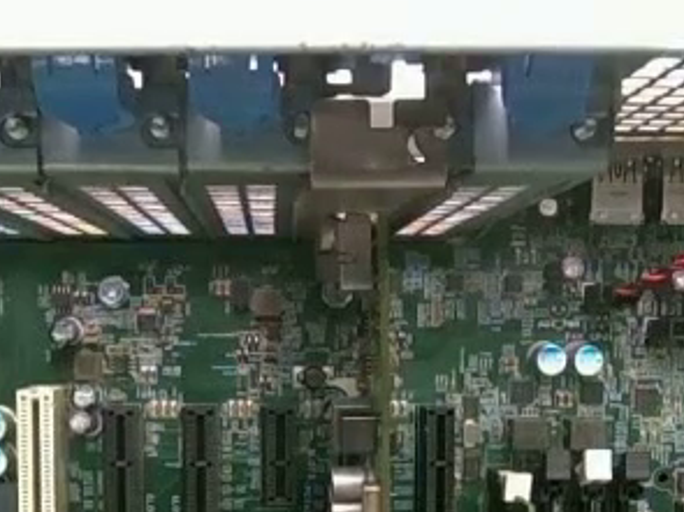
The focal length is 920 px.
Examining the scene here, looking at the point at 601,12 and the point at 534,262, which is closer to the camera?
the point at 601,12

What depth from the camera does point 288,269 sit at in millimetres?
241

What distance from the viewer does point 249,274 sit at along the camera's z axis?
0.24m

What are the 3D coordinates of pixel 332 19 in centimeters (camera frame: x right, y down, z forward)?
(-0.1, -2.3, 9.3)

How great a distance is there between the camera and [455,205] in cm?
17.0

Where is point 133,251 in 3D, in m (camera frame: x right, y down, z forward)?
(-0.055, -0.001, 0.239)

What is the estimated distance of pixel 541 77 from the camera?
123mm

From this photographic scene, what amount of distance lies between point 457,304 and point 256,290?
0.05 m

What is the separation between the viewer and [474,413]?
9.49 inches

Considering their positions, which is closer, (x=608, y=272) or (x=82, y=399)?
(x=82, y=399)

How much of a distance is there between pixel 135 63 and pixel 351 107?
0.03m

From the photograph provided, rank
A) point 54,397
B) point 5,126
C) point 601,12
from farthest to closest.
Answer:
point 54,397 → point 5,126 → point 601,12

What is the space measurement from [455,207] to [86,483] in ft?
0.41

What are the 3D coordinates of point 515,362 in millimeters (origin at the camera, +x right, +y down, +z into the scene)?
(46, 28, 243)

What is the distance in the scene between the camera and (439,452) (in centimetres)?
23.3

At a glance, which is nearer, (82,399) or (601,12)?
(601,12)

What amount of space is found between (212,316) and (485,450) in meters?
0.08

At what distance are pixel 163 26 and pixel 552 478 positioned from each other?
16.8 cm

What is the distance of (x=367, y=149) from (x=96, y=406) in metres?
0.13

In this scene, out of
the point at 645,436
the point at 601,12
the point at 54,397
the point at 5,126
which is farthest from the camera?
the point at 645,436

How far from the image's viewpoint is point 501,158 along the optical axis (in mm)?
135

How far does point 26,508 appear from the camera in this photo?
0.723ft

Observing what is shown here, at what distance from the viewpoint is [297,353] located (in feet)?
0.79
